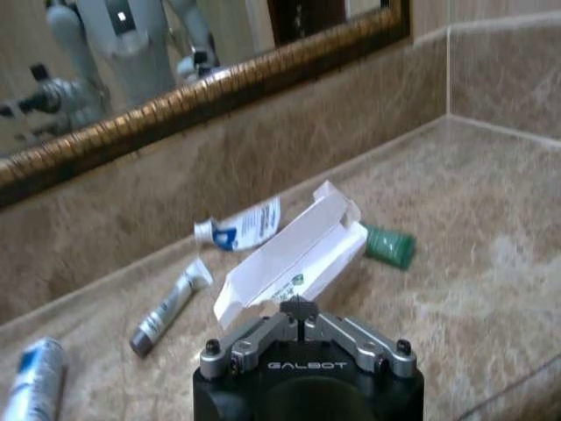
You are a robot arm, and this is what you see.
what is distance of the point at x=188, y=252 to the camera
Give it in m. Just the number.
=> 0.464
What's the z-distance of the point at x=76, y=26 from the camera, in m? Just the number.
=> 1.061
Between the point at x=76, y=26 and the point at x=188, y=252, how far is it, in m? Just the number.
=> 1.033
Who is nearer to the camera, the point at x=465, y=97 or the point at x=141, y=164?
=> point at x=141, y=164
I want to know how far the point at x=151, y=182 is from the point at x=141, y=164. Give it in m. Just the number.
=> 0.025
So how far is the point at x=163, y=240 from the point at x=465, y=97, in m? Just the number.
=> 0.575
